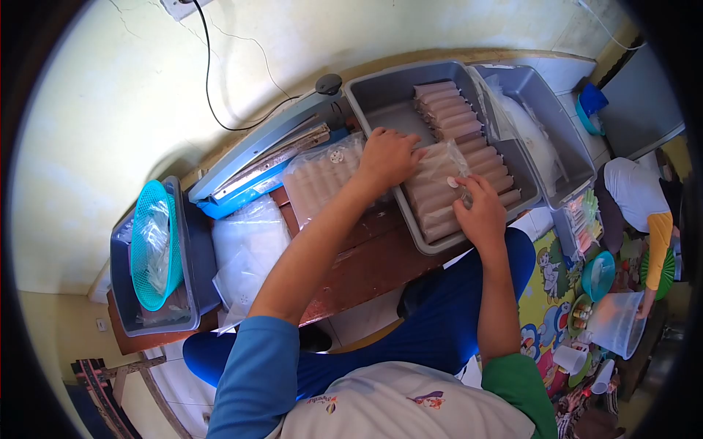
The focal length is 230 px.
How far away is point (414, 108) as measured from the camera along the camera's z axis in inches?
19.52

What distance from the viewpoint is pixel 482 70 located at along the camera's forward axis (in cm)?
37.3

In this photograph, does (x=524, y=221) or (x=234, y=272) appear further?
(x=524, y=221)

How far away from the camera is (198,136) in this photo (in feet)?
1.361

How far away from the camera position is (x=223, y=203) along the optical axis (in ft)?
1.525

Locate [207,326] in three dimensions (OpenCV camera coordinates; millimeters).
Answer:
(-403, 271, 475)

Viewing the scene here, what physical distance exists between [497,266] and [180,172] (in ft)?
2.693

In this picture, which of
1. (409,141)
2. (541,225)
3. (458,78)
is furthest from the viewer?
(541,225)

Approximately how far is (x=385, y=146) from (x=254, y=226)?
356mm

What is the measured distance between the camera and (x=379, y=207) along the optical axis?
1.586 ft

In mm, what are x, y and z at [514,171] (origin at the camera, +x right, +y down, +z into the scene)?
(355, -126, 398)

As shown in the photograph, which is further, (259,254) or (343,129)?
(259,254)

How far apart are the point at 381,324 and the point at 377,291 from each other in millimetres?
333

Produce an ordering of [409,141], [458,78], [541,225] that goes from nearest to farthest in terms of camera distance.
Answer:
[409,141] → [458,78] → [541,225]

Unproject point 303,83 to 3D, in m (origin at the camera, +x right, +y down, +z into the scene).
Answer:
(-0.120, -0.339, 0.436)

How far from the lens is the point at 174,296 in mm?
448

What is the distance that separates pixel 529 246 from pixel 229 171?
0.635 metres

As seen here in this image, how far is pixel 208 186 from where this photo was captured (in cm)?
40.7

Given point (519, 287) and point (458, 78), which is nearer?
point (519, 287)

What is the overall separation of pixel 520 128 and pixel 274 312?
2.282ft

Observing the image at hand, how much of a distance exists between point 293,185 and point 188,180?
0.363 meters

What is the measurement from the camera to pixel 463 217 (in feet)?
1.087

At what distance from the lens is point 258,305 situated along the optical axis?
0.270 metres
